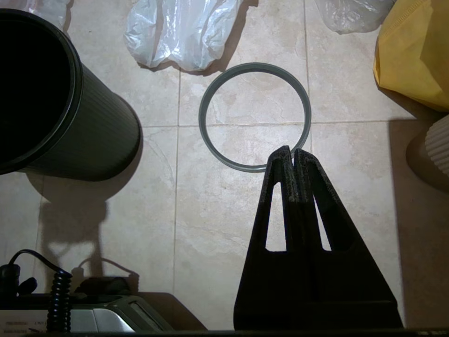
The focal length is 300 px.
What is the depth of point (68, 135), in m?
0.451
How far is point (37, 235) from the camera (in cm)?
66.0
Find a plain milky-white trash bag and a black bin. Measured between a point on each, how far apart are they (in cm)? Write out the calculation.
Plain milky-white trash bag: pixel (177, 32), depth ≈ 69.4 cm
Black bin: pixel (40, 98), depth ≈ 54.0 cm
Difference across the image ≈ 27.9 cm
Depth difference = 69.4 − 54.0 = 15.4 cm
Distance = √(difference across the image² + depth difference²) = √(27.9² + 15.4²) = 31.9 cm
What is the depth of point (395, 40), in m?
0.610
